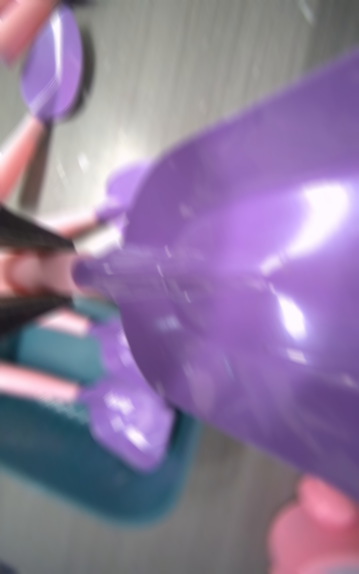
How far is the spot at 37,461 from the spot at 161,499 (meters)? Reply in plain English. Measured in 3D, the distance from the spot at 37,461 to the spot at 161,499 is 0.111m.
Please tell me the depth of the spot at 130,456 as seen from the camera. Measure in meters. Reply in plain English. The range from the camera to the spot at 130,456 is 0.188m.
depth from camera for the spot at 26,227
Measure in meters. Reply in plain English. The distance from the camera to the spot at 26,227 is 0.061m.
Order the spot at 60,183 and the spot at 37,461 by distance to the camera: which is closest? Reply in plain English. Between the spot at 60,183 and the spot at 37,461, the one that comes first in depth is the spot at 37,461.
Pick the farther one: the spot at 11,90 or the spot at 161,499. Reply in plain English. Of the two, the spot at 11,90 and the spot at 161,499, the farther is the spot at 11,90.
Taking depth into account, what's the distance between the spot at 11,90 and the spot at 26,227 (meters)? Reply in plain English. Straight-line distance, the spot at 11,90 to the spot at 26,227: 0.315m.
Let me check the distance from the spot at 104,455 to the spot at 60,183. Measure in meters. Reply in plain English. The direct distance between the spot at 104,455 and the spot at 60,183 works out to 0.301m.
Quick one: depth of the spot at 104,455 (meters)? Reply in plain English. From the viewpoint of this photo, the spot at 104,455 is 0.211m away.
